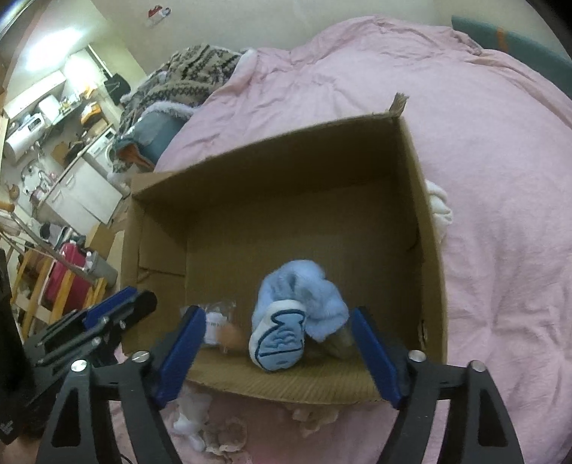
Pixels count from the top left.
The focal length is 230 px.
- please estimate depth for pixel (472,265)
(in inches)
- Maybe 7in.
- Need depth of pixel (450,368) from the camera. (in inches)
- Approximately 2in.
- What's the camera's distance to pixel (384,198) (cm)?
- Approximately 22cm.
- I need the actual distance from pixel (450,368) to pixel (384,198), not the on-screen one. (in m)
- I'd say 0.19m.
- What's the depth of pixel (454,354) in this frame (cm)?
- Depth: 14cm.
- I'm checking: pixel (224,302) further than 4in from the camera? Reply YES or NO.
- YES
